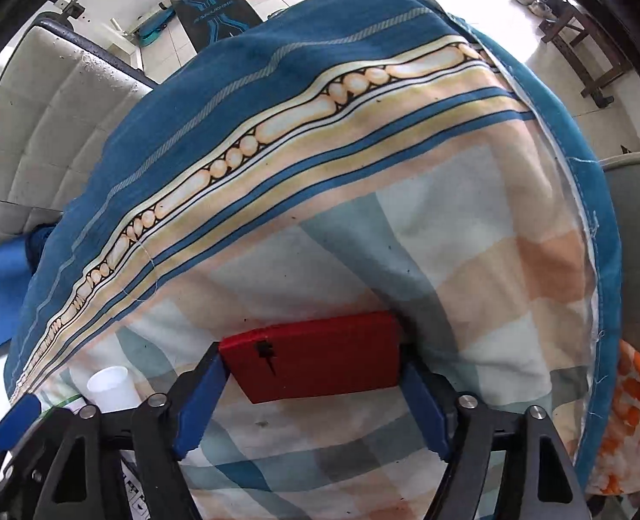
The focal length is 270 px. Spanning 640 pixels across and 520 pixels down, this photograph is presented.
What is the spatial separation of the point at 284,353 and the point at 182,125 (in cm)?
10.3

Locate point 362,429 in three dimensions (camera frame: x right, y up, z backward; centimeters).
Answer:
(2.1, -8.1, -10.8)

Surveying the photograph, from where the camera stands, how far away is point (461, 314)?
8.2 cm

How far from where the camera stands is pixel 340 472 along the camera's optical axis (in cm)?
11.4

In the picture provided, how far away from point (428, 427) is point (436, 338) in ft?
0.110

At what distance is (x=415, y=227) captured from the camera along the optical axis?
3.08 inches

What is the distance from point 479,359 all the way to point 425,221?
59 millimetres

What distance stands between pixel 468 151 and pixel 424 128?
16 mm

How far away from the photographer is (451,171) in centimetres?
7.1

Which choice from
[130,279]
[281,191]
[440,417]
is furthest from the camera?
[130,279]

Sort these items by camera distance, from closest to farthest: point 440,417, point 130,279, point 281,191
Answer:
point 440,417, point 281,191, point 130,279

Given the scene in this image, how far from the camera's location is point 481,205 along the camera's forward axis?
2.82 inches

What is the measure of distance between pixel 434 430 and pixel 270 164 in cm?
9.9

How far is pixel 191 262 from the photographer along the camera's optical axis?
3.82 inches

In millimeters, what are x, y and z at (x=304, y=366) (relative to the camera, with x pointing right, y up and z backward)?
(-6, -42, -98)

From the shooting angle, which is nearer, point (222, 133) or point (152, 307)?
point (222, 133)

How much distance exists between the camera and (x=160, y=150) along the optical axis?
9.3 cm

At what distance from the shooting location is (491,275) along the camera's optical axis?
0.076 meters

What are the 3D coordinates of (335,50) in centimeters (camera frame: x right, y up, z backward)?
(0.6, 7.4, -7.2)

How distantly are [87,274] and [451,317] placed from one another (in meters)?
0.185

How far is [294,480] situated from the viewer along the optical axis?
0.119 metres

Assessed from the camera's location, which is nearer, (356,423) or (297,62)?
(297,62)

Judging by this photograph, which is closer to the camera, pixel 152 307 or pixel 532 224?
pixel 532 224
